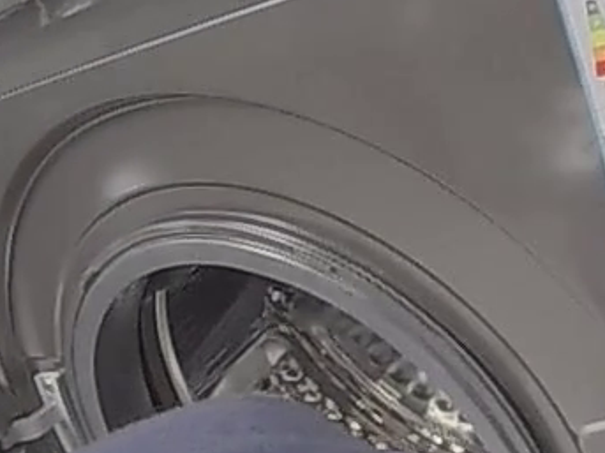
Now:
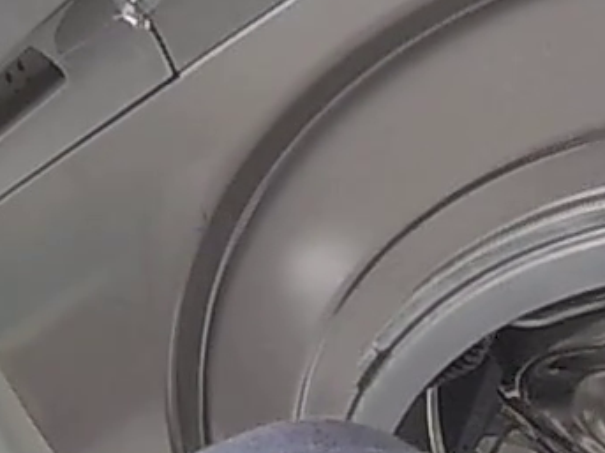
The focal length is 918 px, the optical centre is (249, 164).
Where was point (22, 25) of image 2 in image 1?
out of view
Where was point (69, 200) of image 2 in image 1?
out of view
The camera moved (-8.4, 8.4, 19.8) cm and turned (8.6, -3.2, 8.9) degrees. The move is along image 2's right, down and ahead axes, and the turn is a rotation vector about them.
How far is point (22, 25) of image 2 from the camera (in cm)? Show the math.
Match in image 1: out of view, so can't triangulate
Depth ≈ 30.8 cm
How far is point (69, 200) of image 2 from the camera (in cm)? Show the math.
Match in image 1: out of view, so can't triangulate
Depth ≈ 34.7 cm
